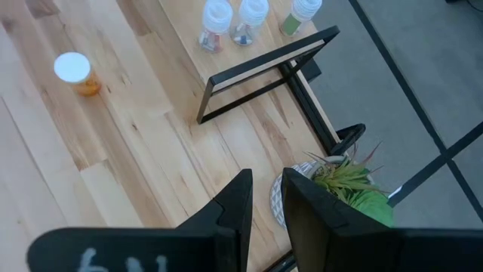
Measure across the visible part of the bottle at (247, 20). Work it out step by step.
Real span ~ 2.9 cm
Endpoints: (238, 17), (261, 25)
Span in pixels = sqrt((261 - 238)**2 + (25 - 17)**2) = 24 px
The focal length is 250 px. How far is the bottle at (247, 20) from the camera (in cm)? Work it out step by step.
Distance from the camera = focal length * real span / span in pixels = 250 * 2.9 / 24 = 30.2 cm
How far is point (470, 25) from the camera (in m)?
1.912
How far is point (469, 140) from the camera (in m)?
1.670
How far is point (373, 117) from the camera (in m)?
1.505
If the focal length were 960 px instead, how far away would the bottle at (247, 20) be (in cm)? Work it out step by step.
Distance from the camera = focal length * real span / span in pixels = 960 * 2.9 / 24 = 116.0 cm
